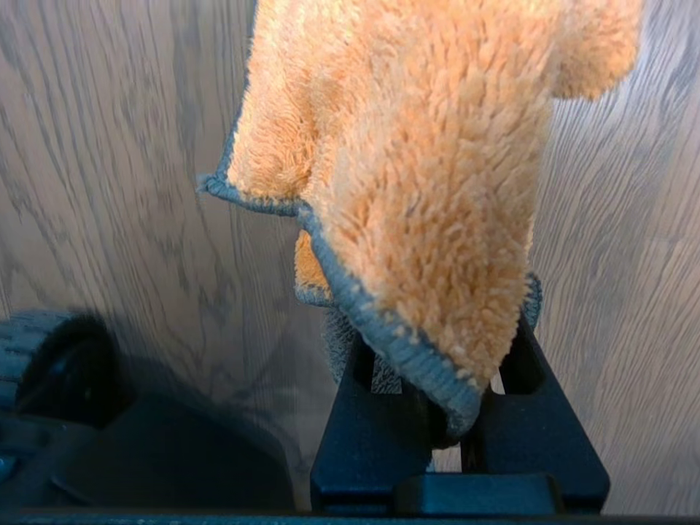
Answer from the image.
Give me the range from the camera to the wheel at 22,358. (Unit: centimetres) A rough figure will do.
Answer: 42
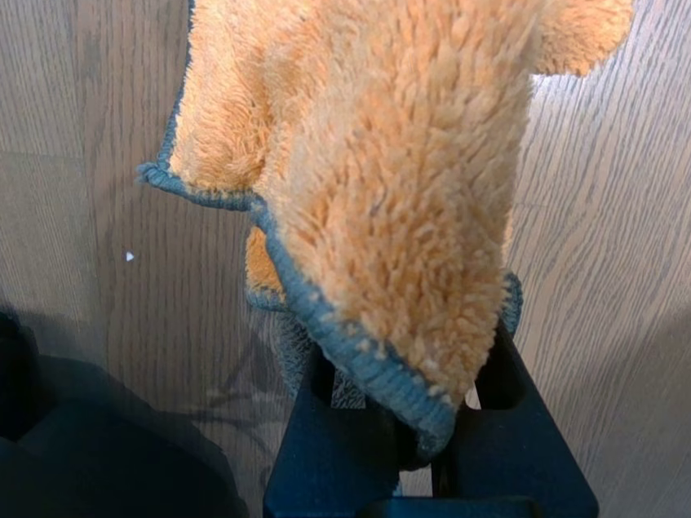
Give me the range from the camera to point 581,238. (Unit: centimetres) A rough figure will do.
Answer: 42
